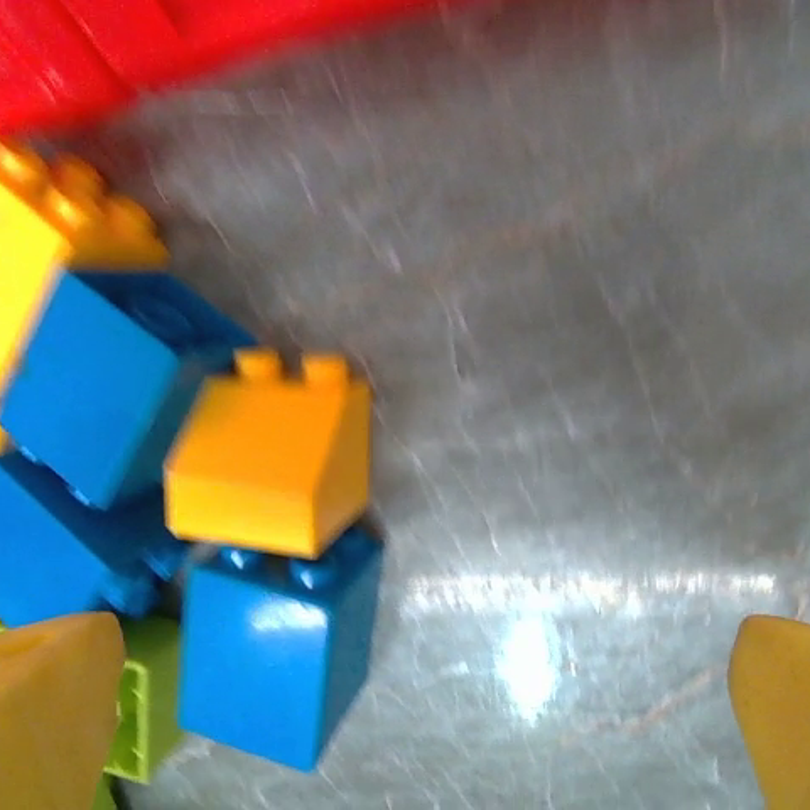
the orange-yellow sloped brick at pixel (272, 464) measured width	4.1 cm
the blue block at pixel (277, 650) camera depth	12.9 cm
